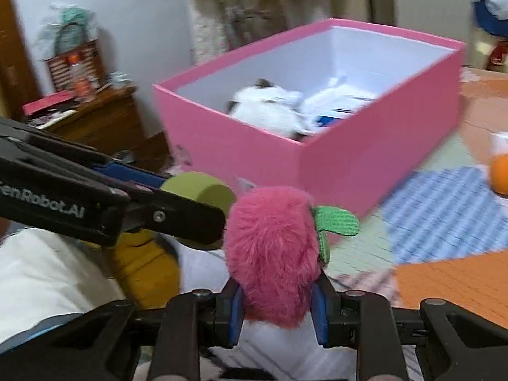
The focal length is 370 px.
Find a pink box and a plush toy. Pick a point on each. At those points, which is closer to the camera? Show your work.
Pink box: pixel (349, 165), depth ~ 26.4 cm
Plush toy: pixel (275, 244), depth ~ 11.8 cm
Compare the depths: 11.8 < 26.4
Answer: plush toy
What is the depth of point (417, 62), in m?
0.414
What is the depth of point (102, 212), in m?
0.118
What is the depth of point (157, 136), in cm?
176.3
